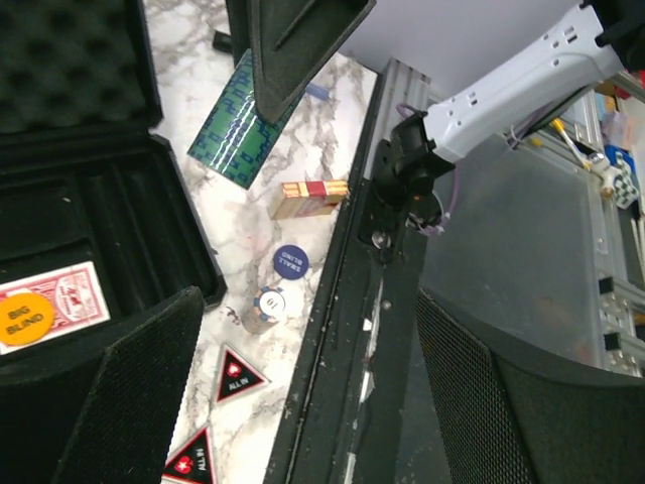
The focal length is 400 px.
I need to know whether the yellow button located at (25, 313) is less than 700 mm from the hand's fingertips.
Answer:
yes
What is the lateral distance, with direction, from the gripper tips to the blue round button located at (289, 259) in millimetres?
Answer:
40 mm to the left
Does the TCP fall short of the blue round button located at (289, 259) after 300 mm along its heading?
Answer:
no
